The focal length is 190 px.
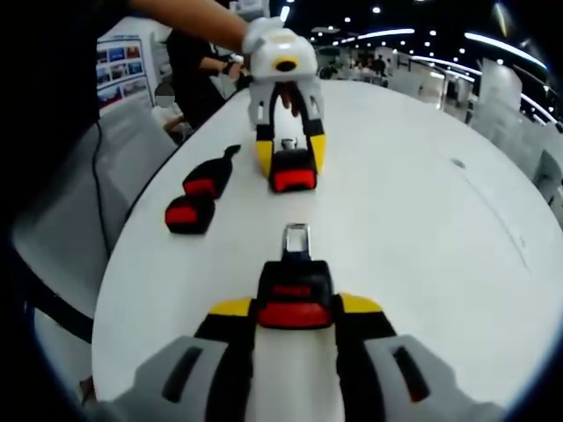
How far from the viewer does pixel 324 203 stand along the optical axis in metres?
0.198

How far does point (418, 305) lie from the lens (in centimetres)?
10.9

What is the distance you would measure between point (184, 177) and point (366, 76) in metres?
5.690

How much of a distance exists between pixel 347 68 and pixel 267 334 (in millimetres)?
5958

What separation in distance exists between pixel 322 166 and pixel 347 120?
247mm

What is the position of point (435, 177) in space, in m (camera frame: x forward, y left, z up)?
(0.221, -0.232, 0.061)

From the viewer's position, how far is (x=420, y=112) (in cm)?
53.7

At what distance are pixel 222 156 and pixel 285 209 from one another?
190mm

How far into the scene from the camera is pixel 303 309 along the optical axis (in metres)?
0.097

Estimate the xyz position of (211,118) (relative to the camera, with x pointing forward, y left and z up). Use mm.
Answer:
(564, 275, 353)

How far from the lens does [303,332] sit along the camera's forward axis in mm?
111

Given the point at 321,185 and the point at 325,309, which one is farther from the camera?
the point at 321,185

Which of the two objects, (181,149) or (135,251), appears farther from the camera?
(181,149)

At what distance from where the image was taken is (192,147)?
1.220 feet

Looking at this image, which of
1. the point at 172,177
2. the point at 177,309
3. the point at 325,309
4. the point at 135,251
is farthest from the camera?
the point at 172,177

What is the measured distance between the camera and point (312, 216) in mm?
186

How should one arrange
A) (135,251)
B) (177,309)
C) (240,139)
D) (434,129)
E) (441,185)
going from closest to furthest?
(177,309) < (135,251) < (441,185) < (240,139) < (434,129)

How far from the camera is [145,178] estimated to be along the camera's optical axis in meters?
0.301

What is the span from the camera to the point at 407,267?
134 mm

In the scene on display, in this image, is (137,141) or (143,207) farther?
(137,141)

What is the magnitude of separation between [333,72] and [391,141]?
18.184 feet

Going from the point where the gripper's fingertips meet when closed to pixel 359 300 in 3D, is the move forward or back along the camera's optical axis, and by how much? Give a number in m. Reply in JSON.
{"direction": "back", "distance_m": 0.034}

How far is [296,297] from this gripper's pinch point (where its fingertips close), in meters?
0.029

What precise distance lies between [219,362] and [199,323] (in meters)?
0.090

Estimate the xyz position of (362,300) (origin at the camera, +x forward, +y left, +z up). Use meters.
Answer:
(0.090, -0.042, -0.047)

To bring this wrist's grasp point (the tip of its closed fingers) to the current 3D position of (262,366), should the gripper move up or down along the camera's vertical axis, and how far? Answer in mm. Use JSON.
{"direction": "down", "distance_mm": 40}

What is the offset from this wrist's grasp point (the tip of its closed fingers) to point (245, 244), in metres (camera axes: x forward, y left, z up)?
(0.043, 0.043, 0.035)
